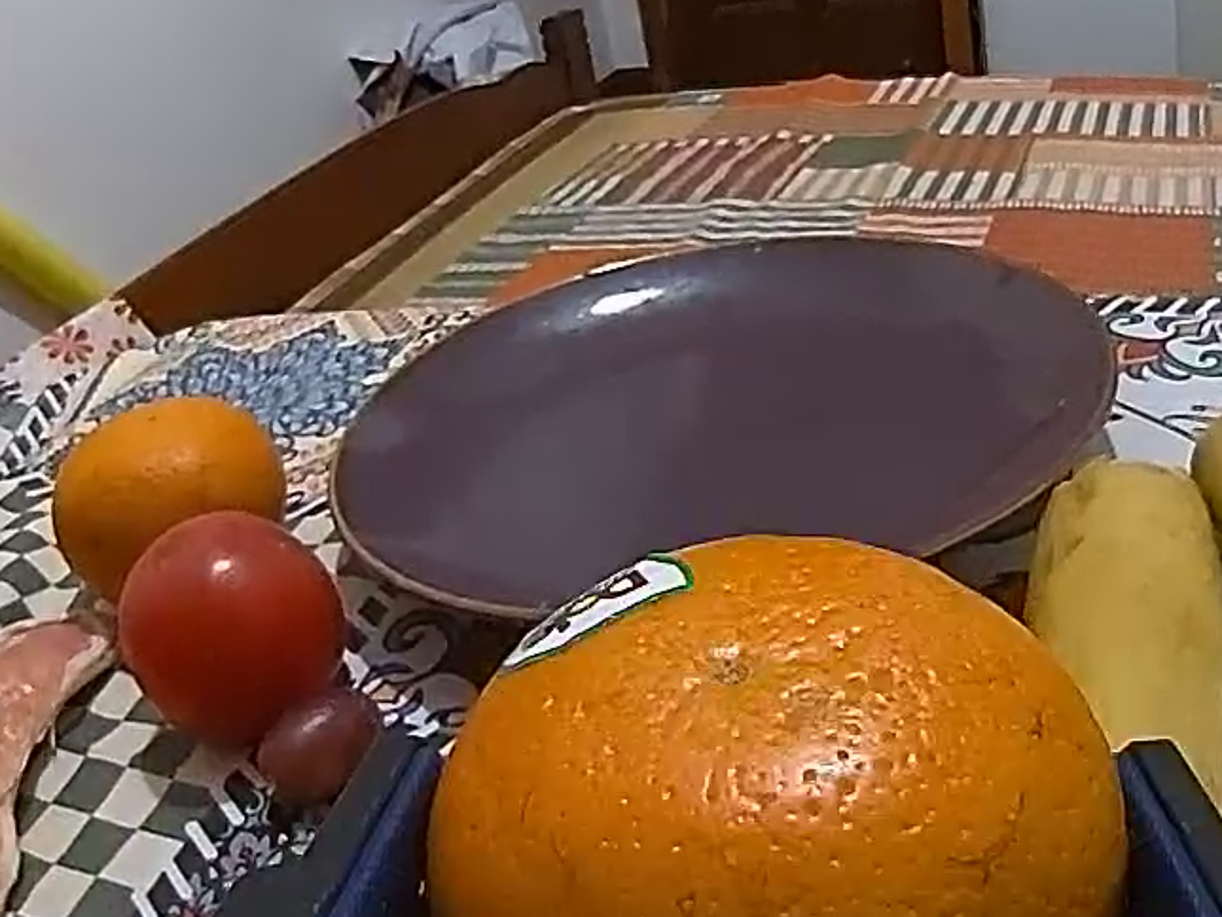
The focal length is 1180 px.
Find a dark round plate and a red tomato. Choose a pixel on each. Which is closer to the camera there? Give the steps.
Dark round plate: at (868, 391), depth ≈ 30.5 cm
Red tomato: at (226, 614), depth ≈ 21.0 cm
Compare the depths: 21.0 < 30.5
Closer: red tomato
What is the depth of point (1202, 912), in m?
0.085
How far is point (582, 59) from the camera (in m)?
1.477
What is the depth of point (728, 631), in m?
0.099
